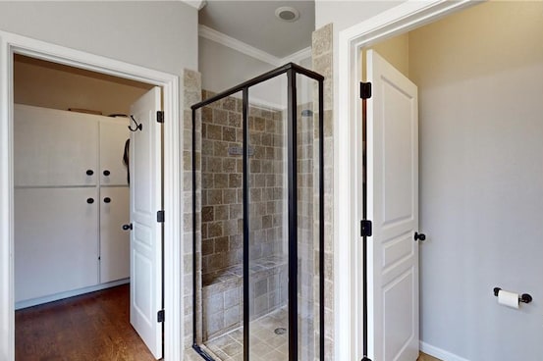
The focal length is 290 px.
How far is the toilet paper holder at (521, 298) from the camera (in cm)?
176.6
